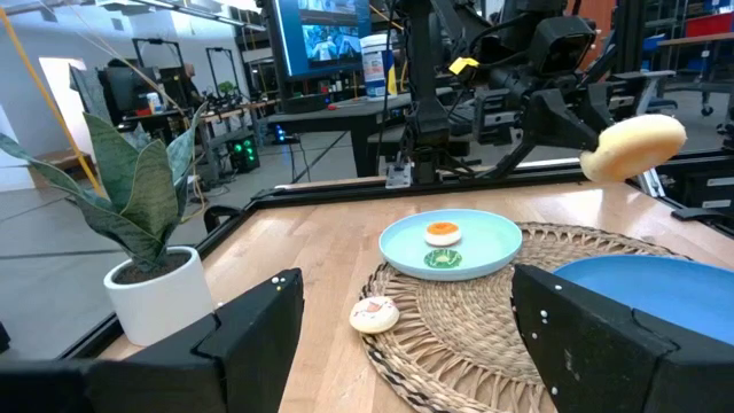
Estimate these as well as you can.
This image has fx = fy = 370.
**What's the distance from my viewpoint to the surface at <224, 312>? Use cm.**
~7.5 cm

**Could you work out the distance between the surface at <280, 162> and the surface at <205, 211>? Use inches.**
~151.2 in

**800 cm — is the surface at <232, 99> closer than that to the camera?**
yes

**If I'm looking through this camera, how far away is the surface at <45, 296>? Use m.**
~2.329 m

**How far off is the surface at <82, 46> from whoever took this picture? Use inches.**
~155.3 in

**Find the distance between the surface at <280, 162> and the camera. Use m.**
~4.443 m

